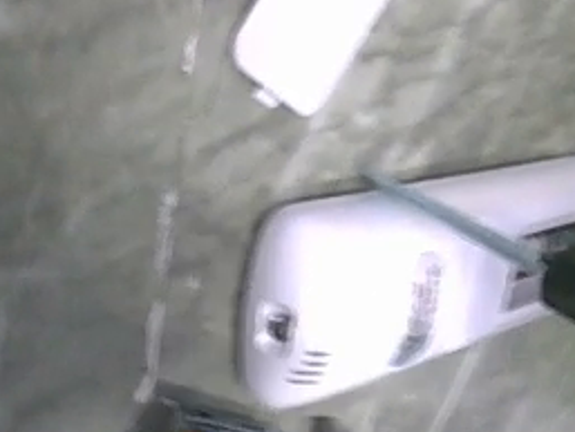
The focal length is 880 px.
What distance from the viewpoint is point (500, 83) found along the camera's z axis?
226mm

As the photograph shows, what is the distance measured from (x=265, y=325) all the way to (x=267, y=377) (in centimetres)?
1.2

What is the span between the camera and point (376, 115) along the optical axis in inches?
7.76

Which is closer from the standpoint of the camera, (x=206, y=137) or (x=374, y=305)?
(x=206, y=137)

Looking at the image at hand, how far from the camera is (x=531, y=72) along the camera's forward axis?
0.23 meters

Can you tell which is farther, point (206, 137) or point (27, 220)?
point (206, 137)

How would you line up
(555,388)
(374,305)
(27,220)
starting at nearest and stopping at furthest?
(27,220), (374,305), (555,388)

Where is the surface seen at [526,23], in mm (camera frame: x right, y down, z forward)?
(59, -47, 225)

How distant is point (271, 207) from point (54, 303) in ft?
0.17

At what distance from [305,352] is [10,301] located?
2.40 inches

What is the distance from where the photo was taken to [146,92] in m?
0.15

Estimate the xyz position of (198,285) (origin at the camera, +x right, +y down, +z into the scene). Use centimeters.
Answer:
(-1.8, 1.4, 17.6)

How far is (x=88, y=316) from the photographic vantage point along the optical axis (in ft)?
0.52

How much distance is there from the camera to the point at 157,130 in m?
0.16

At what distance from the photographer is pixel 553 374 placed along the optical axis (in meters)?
0.31

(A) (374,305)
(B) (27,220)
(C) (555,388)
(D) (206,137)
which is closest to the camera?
(B) (27,220)

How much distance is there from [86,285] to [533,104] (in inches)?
5.43

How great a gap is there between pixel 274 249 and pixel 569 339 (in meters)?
0.17

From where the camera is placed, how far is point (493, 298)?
8.53 inches

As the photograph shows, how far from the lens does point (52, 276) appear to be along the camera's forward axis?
5.97 inches

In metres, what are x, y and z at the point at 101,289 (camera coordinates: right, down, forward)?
(-0.034, 0.014, 0.160)

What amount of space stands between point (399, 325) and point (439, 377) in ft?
0.22

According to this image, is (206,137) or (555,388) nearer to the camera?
(206,137)
